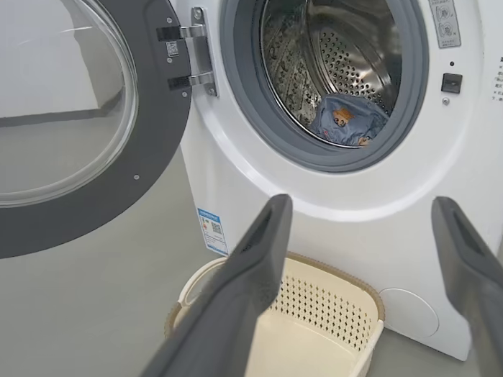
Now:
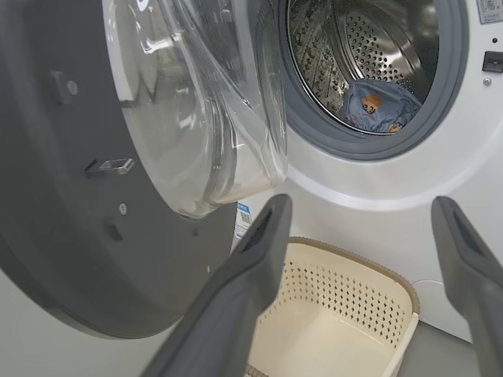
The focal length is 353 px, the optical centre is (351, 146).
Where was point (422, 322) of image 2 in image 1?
[387, 329]
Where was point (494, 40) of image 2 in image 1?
[451, 63]
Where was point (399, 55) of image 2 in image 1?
[370, 70]
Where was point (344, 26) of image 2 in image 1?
[317, 42]
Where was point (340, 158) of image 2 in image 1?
[309, 170]
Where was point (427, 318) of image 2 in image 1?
[393, 325]
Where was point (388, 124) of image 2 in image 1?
[358, 138]
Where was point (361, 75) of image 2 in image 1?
[334, 89]
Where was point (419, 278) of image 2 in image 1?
[386, 287]
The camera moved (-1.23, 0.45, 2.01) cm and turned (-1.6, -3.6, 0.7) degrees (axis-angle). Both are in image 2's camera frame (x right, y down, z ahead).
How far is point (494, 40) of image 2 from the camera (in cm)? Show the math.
In image 1: (451, 63)
Lens distortion: small
With the camera's turn undone = (451, 63) rotated by (1.6, 3.6, -0.7) degrees = (475, 49)
Shift in x = 475 - 494 = -19 px
Pixels from centre = 475 - 351 = 124 px
Depth = (focal length * move right - pixels from centre * move ahead) / shift = (353 * (-1.23) - 124 * 2.01) / (-19) = (-434.19 - 249.24) / (-19) = -683.43 / (-19) = 36.0 cm
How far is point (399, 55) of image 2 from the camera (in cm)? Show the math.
In image 1: (370, 70)
Lens distortion: small
With the camera's turn undone = (370, 70) rotated by (1.6, 3.6, -0.7) degrees = (392, 59)
Shift in x = 392 - 399 = -7 px, too small to triangulate
Estimated depth ≈ 75.3 cm
